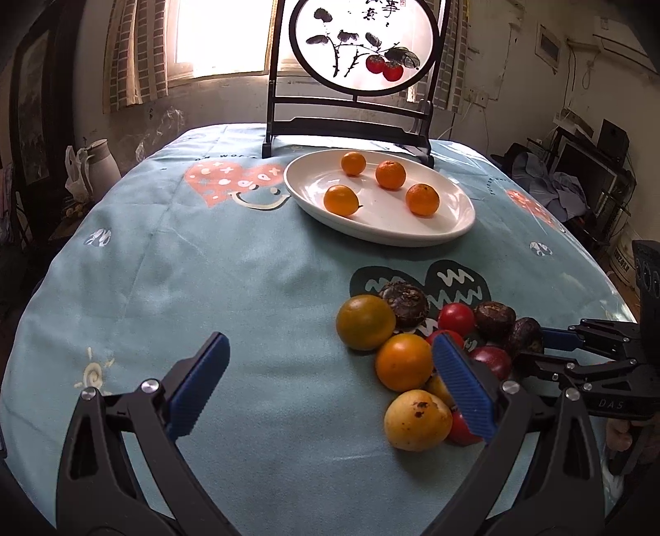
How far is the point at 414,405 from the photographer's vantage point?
0.370 ft

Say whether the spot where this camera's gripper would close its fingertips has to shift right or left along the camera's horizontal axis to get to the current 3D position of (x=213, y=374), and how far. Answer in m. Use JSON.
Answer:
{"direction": "left", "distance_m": 0.048}

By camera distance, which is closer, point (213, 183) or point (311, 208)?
point (311, 208)

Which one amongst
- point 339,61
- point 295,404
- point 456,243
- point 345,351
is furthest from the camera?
point 339,61

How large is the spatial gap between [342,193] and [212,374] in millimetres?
221

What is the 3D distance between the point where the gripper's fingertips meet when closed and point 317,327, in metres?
0.053

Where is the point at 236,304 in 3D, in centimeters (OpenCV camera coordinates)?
(-7.2, 3.3, 18.4)

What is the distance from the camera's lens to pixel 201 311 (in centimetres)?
17.4

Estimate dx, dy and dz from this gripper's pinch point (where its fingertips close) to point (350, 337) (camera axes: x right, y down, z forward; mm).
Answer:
(13, 13, 25)

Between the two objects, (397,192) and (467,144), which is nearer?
(397,192)

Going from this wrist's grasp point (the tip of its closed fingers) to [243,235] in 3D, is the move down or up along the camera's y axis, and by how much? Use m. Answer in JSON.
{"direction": "up", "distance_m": 0.061}

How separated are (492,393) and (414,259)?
19.5 cm

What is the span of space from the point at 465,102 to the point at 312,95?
77.6 centimetres

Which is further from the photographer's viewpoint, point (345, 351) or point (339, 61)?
point (339, 61)

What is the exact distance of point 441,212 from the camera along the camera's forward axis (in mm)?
322

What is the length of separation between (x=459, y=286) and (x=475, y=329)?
0.168ft

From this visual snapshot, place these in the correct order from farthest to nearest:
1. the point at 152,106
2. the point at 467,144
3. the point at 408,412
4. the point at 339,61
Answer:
the point at 467,144
the point at 152,106
the point at 339,61
the point at 408,412

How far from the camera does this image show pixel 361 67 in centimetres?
39.9

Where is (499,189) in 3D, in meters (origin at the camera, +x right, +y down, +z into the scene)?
(0.366, -0.155, 0.445)

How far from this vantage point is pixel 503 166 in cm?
103.8

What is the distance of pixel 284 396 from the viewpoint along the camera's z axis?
0.140 metres

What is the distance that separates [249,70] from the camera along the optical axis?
0.795 m

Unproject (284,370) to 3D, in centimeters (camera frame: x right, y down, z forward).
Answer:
(-3.0, 7.1, 15.2)

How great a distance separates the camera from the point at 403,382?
133 millimetres

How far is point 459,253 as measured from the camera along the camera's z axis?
270mm

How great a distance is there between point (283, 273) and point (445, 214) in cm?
23.8

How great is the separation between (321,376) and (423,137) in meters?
0.541
